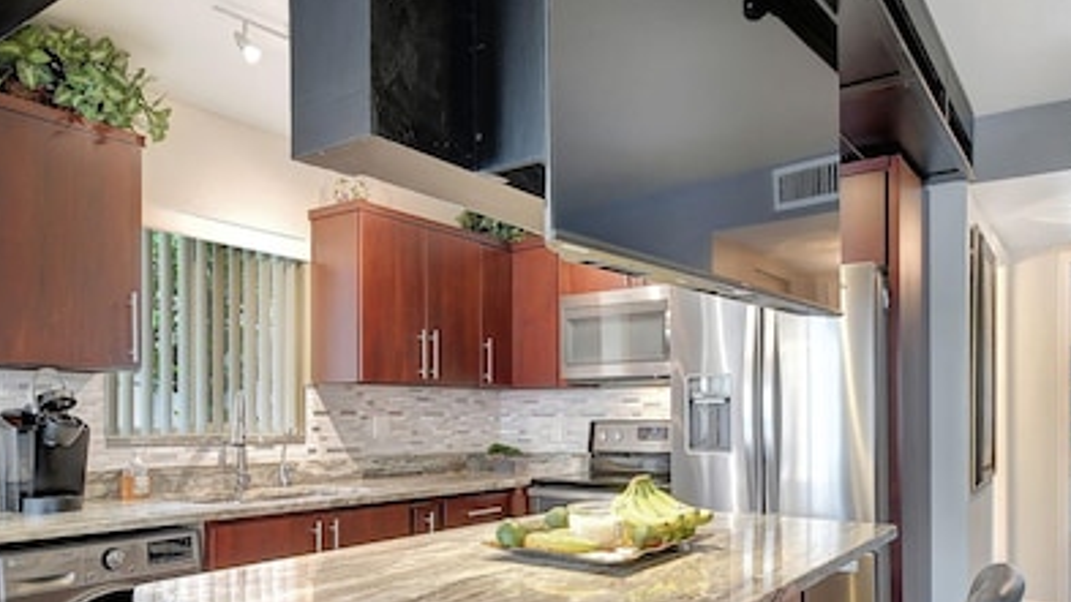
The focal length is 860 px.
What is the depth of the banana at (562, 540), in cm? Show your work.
Edge pixels: (523, 544), (601, 547)
Actual size ≈ 16.3 cm
Size in pixels = sqrt((601 - 523)^2 + (547 - 544)^2) = 78 px
Depth = focal length * actual size / size in pixels = 860 * 16.3 / 78 = 179.7 cm
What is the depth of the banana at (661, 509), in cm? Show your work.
Edge pixels: (615, 496), (688, 538)
Actual size ≈ 18.6 cm
Size in pixels = sqrt((688 - 615)^2 + (538 - 496)^2) = 84 px
Depth = focal length * actual size / size in pixels = 860 * 18.6 / 84 = 190.4 cm
